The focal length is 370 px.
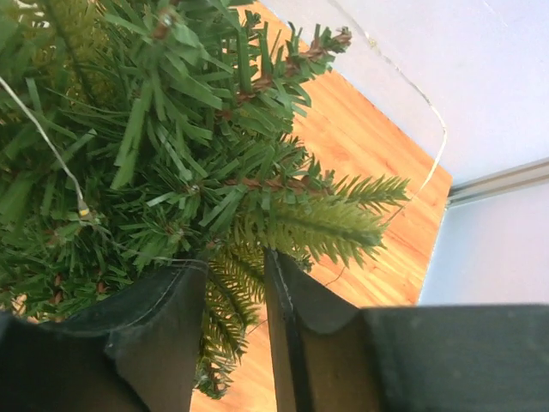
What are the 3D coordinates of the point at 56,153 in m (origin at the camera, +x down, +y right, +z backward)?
(-0.017, -0.072, -0.115)

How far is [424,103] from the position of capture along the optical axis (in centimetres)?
65.0

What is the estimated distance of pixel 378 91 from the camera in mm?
668

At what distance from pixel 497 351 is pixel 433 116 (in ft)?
2.31

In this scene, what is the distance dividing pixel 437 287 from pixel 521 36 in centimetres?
41.4

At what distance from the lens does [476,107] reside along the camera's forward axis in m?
0.62

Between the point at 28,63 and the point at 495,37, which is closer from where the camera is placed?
the point at 28,63

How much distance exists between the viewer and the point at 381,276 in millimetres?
609

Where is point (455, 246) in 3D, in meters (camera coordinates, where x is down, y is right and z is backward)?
(0.076, 0.336, -0.709)

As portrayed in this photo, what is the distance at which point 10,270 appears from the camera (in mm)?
132

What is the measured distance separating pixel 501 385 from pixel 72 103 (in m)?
0.14

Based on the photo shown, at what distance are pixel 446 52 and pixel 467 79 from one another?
0.06 meters

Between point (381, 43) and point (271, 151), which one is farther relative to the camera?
point (381, 43)

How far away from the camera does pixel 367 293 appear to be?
586 millimetres

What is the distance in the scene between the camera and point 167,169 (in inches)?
4.55

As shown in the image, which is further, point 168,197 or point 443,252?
point 443,252

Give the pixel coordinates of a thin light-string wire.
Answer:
(20, 103)

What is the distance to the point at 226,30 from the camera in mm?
112
